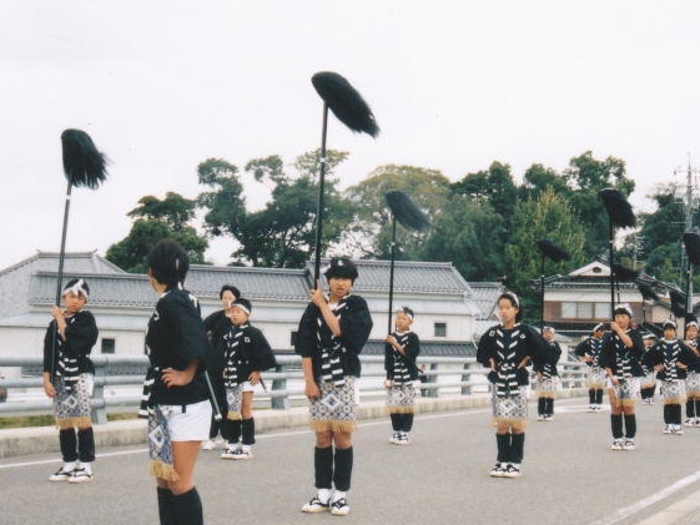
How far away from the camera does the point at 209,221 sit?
66.5 metres

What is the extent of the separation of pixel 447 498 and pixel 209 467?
295 centimetres

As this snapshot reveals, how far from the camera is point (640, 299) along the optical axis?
65.7 meters

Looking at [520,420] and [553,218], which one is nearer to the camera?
[520,420]

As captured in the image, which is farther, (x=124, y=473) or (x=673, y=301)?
(x=673, y=301)

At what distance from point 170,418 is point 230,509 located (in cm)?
236

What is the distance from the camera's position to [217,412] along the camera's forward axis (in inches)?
214

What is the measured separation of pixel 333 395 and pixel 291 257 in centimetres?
5856

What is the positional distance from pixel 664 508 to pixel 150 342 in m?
4.68

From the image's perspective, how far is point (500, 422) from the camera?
9.83 metres

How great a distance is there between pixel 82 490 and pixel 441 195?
2567 inches

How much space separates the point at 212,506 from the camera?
24.6 feet

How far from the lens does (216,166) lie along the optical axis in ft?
225

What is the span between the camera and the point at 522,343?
9.88m

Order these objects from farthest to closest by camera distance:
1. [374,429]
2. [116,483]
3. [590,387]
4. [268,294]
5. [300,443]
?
[268,294] → [590,387] → [374,429] → [300,443] → [116,483]

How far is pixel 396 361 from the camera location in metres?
14.2

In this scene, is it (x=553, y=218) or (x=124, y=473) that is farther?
(x=553, y=218)

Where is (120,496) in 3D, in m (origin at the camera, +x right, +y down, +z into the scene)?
(-1.86, 1.90, 7.88)

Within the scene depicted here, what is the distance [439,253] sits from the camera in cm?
6853

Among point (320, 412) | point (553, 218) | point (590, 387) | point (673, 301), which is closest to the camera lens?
point (320, 412)

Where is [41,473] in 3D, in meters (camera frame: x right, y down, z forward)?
(-2.91, 1.99, 9.19)

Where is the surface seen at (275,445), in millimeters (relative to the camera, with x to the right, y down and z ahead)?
(-952, 2332, 12337)

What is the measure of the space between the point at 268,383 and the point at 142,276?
2904cm
